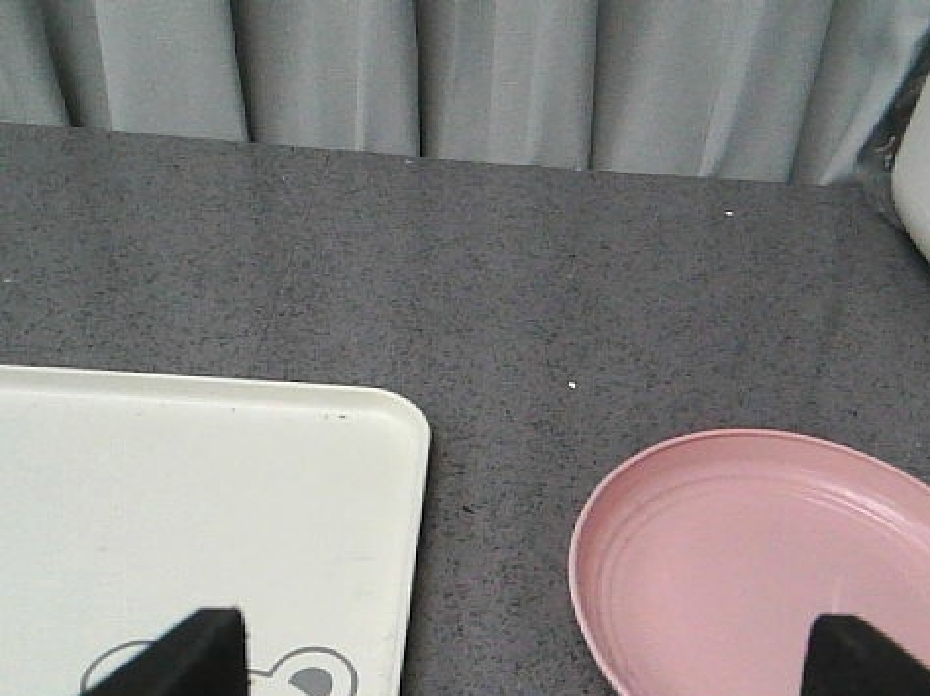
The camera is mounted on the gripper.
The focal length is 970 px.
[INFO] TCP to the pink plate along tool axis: 304 mm.
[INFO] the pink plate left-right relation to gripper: Right.
